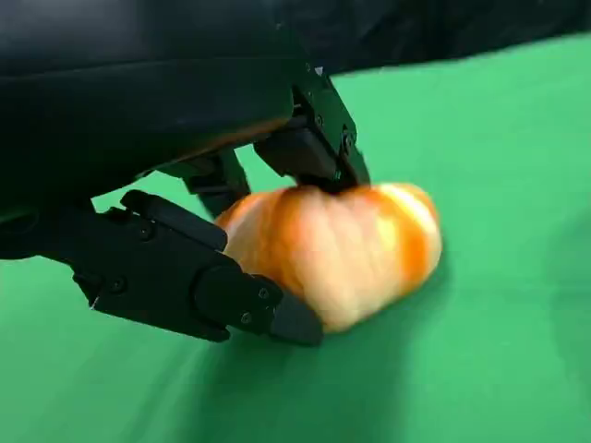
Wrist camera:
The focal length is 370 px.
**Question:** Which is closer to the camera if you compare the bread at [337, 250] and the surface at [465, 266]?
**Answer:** The bread at [337, 250].

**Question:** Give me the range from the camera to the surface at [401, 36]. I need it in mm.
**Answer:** 625 millimetres.

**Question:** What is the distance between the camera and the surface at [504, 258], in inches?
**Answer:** 6.1 inches.

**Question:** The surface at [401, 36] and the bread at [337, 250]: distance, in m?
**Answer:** 0.620 metres.

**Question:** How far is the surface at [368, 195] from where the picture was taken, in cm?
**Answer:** 14.1 centimetres.

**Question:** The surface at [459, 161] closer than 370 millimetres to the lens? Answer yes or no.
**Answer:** Yes.

